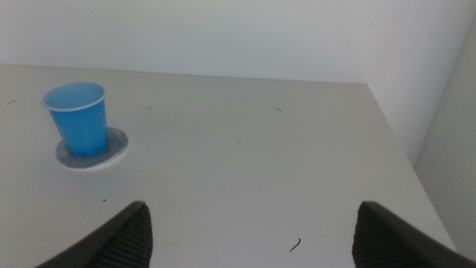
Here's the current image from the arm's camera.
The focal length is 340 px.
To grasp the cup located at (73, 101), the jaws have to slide left.
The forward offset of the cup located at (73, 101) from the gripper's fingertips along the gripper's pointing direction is 11.7 in.
